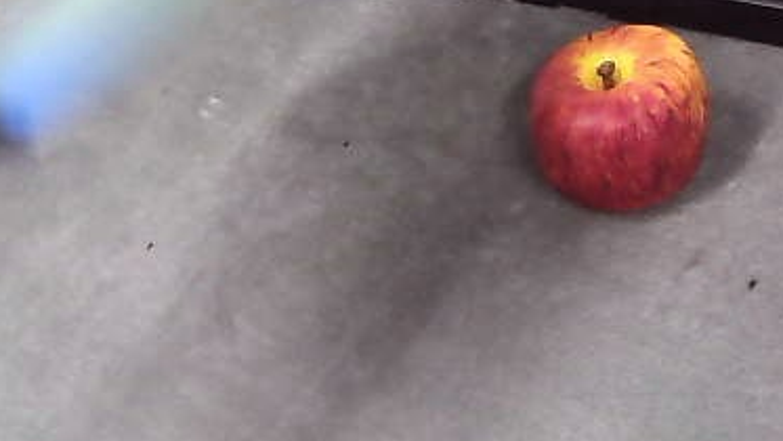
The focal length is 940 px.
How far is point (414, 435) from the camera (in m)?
0.403
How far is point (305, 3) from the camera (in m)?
0.578
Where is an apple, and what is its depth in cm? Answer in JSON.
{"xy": [620, 108], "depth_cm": 37.2}
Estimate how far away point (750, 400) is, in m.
0.359
